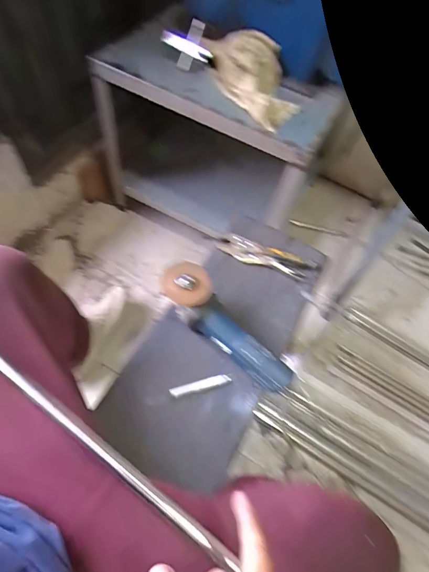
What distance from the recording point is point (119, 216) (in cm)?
125.1

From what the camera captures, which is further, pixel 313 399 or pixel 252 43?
pixel 313 399

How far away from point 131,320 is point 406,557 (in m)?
0.96

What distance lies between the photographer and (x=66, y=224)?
1213mm

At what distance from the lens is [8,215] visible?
1.06m

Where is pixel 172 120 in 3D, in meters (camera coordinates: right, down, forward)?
(-0.122, -0.475, 0.980)

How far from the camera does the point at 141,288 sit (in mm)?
1135

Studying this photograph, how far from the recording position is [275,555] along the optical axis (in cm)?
38.4

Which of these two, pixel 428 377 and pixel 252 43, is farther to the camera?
pixel 428 377

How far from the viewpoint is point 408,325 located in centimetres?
116.5

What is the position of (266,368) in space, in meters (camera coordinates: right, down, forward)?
(0.091, 0.146, 0.601)

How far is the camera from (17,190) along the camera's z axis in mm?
1054

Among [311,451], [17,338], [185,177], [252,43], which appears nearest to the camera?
[17,338]

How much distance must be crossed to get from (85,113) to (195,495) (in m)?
1.00

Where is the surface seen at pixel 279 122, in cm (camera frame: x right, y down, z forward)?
(14.2, -35.8, 74.6)

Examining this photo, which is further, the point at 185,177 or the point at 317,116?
the point at 185,177

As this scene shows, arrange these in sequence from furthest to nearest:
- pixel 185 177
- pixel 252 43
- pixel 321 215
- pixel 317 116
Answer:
pixel 321 215
pixel 185 177
pixel 317 116
pixel 252 43

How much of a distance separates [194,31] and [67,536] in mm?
931

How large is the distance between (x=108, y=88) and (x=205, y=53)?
26.7 cm

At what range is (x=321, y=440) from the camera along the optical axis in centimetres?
96.6

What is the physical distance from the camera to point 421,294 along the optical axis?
3.925 feet

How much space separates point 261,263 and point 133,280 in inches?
21.78

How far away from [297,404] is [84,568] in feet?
2.53
